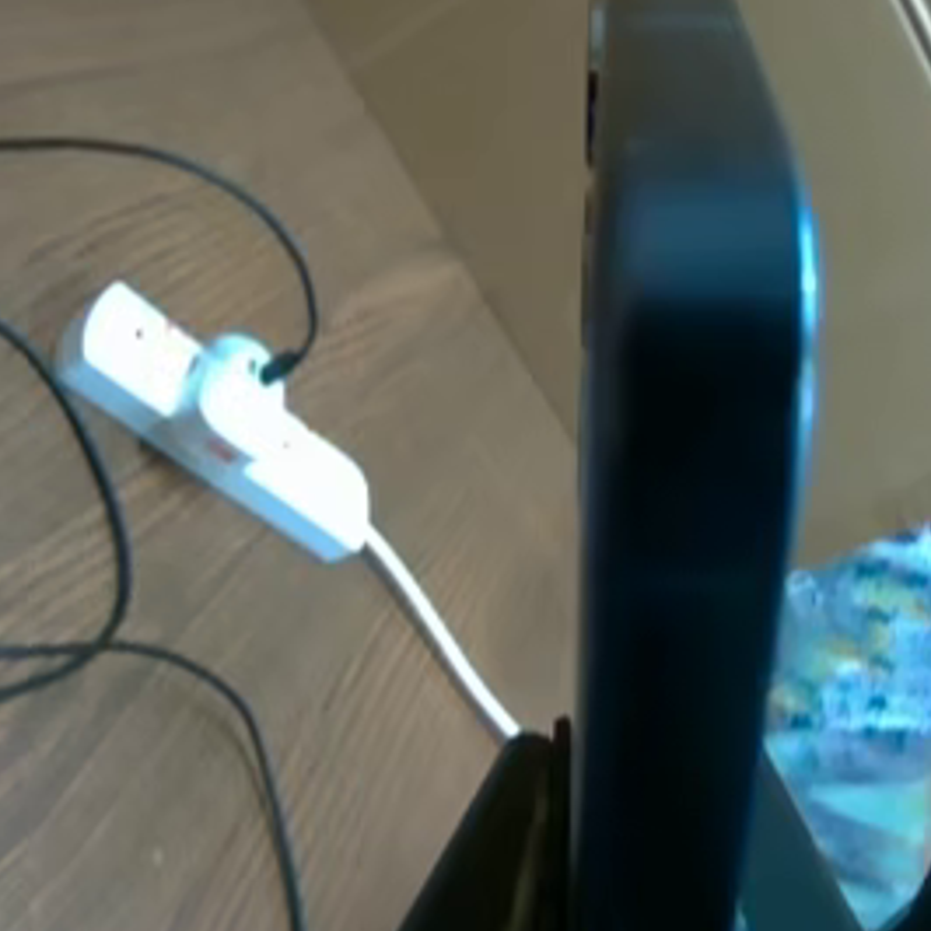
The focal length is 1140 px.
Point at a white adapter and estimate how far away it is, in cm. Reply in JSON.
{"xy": [187, 393], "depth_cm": 58.0}
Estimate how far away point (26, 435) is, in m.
0.527
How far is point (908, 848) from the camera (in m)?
1.203
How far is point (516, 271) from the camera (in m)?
1.026
